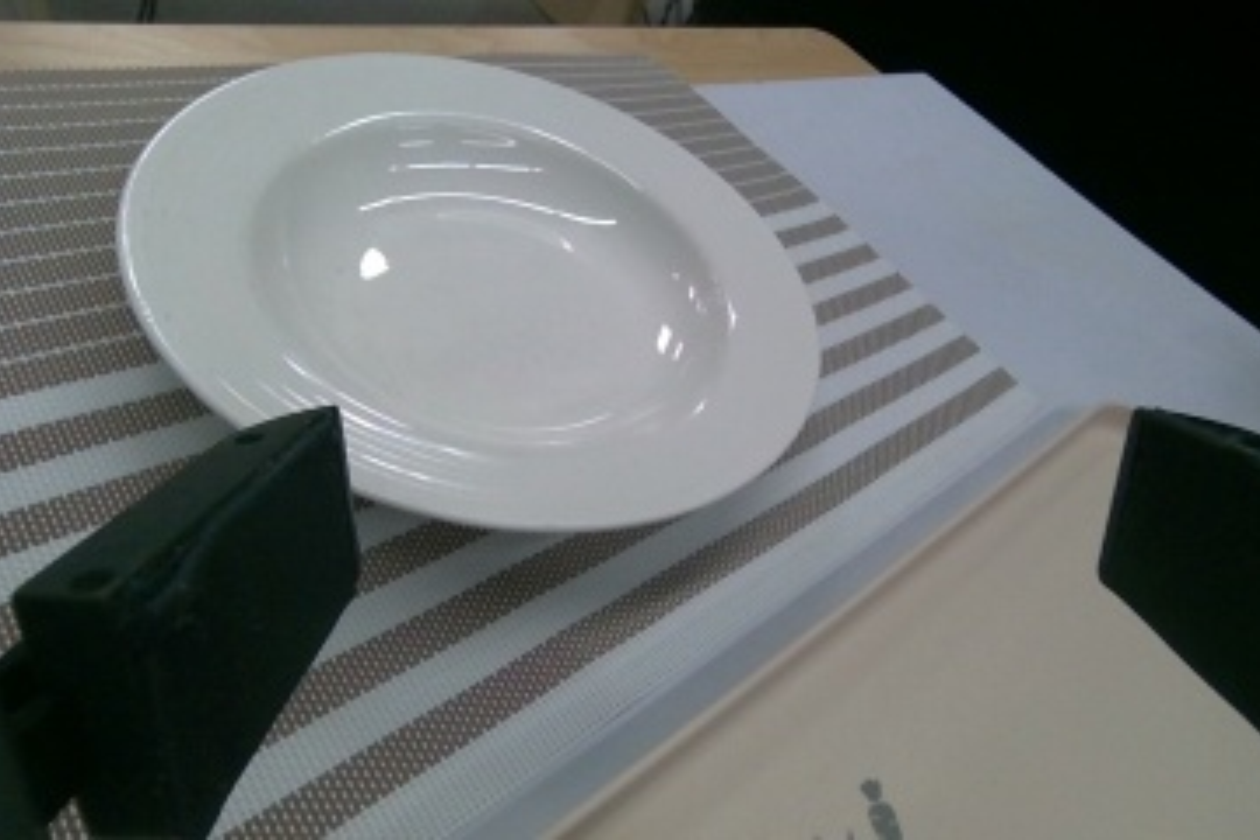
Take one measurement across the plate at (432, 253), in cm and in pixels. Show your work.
Real size ≈ 20.3 cm
Opposite edges: (123, 193), (809, 390)
Size in the image = √((809 - 123)² + (390 - 193)²) = 714 px
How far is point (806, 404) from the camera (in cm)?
23.8
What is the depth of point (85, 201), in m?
0.240
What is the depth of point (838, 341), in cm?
32.8
